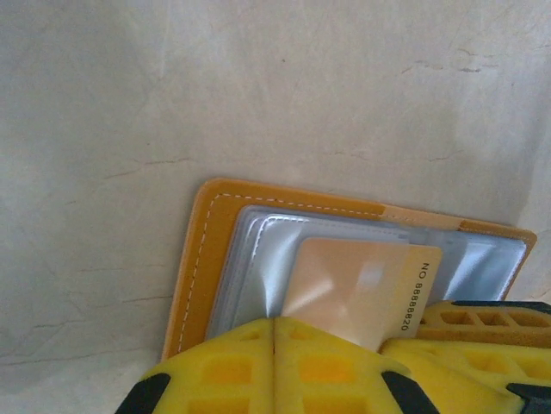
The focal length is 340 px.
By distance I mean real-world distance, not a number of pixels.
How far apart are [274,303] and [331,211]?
2.9 cm

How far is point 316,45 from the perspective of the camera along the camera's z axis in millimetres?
75

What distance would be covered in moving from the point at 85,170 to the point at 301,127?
1.89 inches

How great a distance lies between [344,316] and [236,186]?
2.07 inches

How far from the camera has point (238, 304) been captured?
0.085 m

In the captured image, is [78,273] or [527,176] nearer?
[78,273]

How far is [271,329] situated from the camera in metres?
0.081

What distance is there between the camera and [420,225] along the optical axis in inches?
4.52

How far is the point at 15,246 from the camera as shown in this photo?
64mm

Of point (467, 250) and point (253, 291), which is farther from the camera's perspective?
point (467, 250)

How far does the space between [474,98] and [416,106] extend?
0.025 m

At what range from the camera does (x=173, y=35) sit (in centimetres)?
6.2

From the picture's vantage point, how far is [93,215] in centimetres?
6.8

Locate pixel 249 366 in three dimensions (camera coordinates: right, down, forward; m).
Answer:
(-0.004, 0.032, 0.069)

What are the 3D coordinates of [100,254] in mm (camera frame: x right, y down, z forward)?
(-36, 10, 72)

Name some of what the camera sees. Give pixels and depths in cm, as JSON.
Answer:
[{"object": "open card holder", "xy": [203, 259], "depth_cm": 8.0}, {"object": "pale tan card", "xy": [357, 289], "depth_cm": 9.9}]

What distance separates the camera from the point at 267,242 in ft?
0.271

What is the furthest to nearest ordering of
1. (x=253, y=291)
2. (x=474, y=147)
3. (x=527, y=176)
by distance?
(x=527, y=176) → (x=474, y=147) → (x=253, y=291)
